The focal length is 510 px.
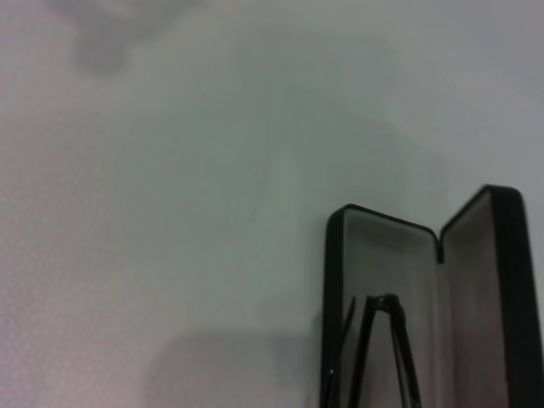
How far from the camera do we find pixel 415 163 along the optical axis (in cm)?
28.4

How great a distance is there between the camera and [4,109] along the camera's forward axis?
194mm

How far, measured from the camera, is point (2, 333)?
171mm

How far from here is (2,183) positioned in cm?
18.5

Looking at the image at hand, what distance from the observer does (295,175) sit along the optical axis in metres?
0.244
